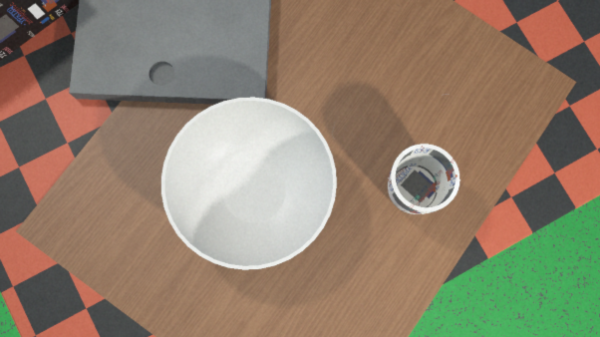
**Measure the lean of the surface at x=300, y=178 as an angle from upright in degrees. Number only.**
54

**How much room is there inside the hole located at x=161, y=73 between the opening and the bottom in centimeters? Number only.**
0.6

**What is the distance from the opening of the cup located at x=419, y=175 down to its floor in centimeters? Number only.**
5.9

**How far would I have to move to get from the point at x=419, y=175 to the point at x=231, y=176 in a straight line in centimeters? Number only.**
18.5

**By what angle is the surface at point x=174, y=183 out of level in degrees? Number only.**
69

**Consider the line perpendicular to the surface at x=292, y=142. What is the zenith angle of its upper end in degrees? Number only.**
50

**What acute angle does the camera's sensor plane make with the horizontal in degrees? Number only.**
11

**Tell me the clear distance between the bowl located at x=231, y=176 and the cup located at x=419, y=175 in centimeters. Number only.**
4.9

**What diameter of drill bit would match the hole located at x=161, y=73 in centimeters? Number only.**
2.5

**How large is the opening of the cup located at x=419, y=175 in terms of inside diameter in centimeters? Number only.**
5.4

